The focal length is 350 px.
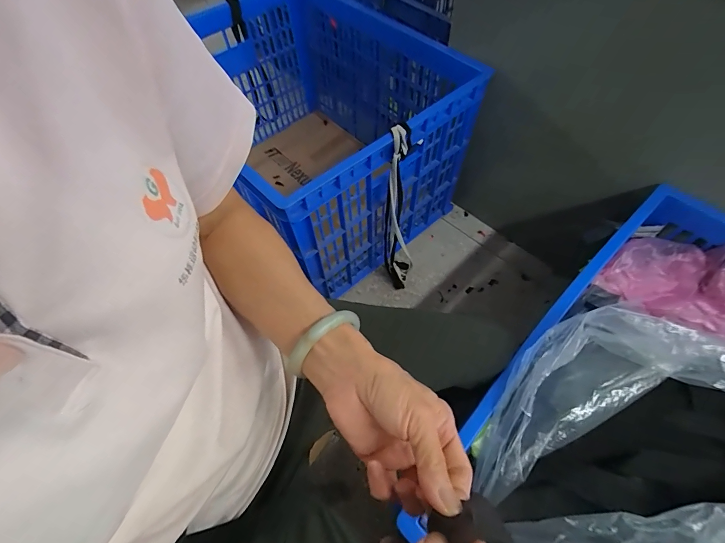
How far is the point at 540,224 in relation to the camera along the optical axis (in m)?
1.060

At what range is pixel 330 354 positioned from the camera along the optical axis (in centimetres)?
26.1

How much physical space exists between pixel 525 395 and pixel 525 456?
3.59 inches

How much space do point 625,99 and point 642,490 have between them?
0.855 m

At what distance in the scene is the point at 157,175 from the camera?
0.186 metres

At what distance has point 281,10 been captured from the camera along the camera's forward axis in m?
1.209

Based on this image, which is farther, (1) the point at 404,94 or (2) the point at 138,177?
(1) the point at 404,94

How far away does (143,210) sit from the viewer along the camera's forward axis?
0.172m

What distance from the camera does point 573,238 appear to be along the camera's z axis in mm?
987

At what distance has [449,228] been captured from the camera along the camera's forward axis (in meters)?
1.198

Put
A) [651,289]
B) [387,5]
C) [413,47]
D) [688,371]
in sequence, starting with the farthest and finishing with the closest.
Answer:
[387,5] → [413,47] → [651,289] → [688,371]

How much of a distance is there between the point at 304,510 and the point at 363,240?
2.290 feet

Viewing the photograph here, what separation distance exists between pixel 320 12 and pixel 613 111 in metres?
0.921

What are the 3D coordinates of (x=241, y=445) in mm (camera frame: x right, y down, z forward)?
(-101, 146, 292)

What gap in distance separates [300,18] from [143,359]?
135.4 cm

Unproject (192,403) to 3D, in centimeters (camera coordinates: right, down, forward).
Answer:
(-12.1, 9.4, 24.9)

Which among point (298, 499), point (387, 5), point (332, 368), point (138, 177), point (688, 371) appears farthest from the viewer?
point (387, 5)

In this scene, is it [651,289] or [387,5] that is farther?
[387,5]

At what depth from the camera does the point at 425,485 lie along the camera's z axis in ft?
0.710

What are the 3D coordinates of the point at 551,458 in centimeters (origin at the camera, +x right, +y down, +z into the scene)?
(28.4, 28.1, 52.5)

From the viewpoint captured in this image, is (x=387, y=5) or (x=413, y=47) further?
(x=387, y=5)

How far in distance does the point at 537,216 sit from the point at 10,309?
45.46 inches

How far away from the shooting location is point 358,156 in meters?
0.710
